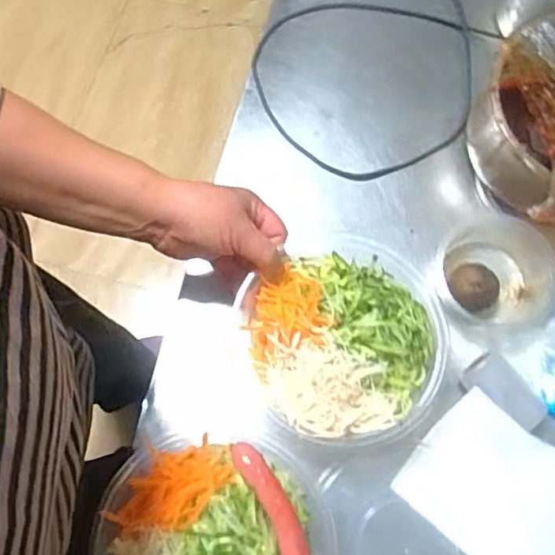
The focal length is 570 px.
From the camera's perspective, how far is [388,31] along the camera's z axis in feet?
2.02

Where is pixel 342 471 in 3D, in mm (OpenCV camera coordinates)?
(54, 162, 494)

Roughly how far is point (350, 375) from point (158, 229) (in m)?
0.18

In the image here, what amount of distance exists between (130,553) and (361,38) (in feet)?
1.75

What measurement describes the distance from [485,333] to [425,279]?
0.07 meters

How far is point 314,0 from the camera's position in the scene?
63.0cm

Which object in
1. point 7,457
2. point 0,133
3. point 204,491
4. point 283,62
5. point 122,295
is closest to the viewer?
point 7,457

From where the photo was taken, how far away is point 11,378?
9.72 inches

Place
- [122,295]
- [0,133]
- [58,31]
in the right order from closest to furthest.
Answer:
[0,133]
[122,295]
[58,31]

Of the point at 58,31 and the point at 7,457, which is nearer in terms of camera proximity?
the point at 7,457

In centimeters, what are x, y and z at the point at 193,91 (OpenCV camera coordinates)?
(-24.0, -53.2, 160.4)

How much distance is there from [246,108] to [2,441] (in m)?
0.43

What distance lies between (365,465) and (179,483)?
0.16 metres

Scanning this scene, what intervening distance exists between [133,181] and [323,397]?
21.2cm

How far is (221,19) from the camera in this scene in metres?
1.63

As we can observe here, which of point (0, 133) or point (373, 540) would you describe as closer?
point (0, 133)

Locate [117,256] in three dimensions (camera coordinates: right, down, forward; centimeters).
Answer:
(-38.6, -5.2, 136.5)

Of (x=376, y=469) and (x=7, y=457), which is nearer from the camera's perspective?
(x=7, y=457)

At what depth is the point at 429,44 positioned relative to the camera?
617 millimetres

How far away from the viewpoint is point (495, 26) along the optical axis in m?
0.61

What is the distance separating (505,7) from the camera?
613 mm

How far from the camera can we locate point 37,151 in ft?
1.21

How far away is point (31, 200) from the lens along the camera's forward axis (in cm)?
38.7
